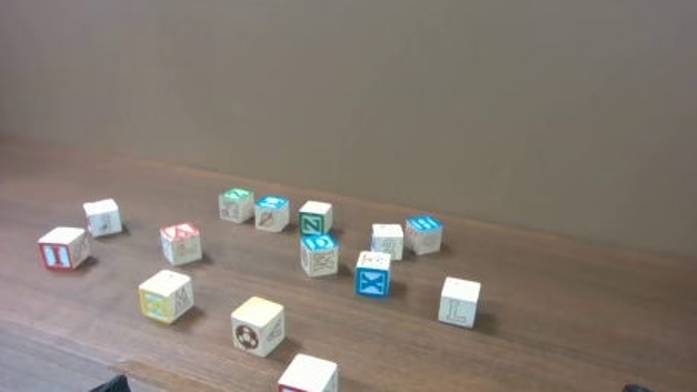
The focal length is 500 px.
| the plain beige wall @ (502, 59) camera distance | 55.3 cm. |
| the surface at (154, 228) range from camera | 58.0 cm. |
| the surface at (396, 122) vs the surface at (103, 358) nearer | The surface at (103, 358). |
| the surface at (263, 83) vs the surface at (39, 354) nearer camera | The surface at (39, 354). |
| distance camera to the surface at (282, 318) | 38.8 cm. |
